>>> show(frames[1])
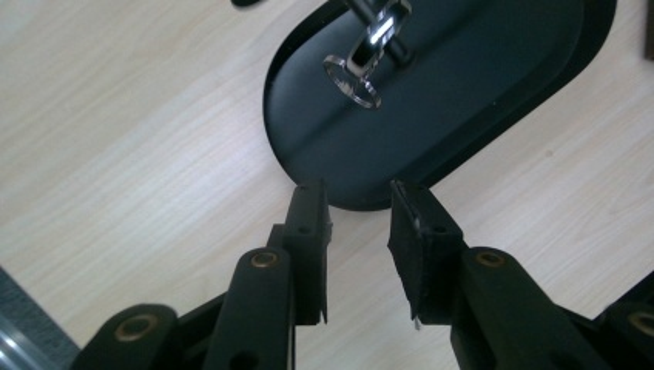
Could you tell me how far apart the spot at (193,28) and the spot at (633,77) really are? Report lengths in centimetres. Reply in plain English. ~37.4 centimetres
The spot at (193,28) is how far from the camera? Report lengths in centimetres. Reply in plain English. Looks like 25.8 centimetres.
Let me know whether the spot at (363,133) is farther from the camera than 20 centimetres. yes
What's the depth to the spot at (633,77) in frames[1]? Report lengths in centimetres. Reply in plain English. Roughly 29.2 centimetres.
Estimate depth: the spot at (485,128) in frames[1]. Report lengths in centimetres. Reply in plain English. Roughly 28.0 centimetres from the viewpoint.
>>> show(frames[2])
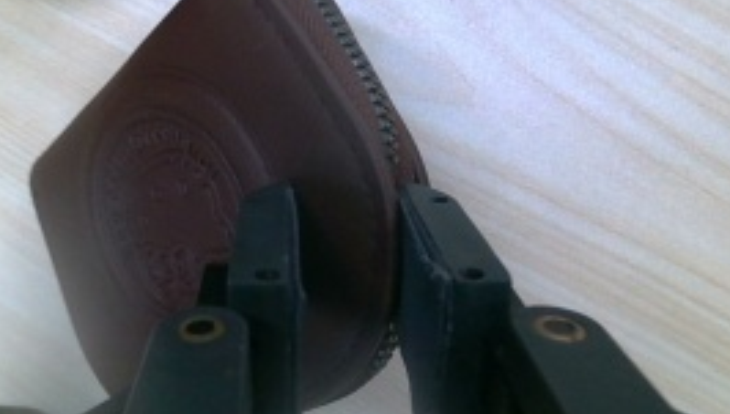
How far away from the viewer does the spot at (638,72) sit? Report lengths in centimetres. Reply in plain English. The camera is 16.7 centimetres from the spot at (638,72).
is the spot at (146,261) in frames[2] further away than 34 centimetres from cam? no
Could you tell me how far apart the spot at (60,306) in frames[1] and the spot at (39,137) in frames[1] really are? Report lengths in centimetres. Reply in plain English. Estimated: 13.3 centimetres.
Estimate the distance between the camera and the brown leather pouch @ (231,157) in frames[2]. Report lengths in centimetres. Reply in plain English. It's about 11.7 centimetres away.
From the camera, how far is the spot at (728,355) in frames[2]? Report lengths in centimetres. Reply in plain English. The spot at (728,355) in frames[2] sits about 17.8 centimetres away.
